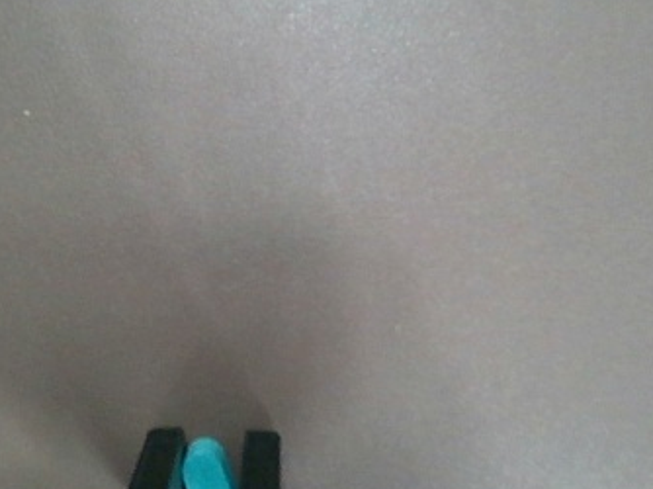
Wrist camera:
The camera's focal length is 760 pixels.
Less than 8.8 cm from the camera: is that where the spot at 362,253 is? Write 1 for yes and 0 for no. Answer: 0
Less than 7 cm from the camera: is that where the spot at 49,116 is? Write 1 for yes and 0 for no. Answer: 0
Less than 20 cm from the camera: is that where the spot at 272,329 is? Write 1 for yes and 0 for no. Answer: 1
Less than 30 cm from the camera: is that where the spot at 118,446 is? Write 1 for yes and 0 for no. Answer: 1
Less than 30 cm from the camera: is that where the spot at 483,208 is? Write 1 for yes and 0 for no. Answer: 1
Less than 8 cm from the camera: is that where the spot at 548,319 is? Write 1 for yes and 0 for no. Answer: 0
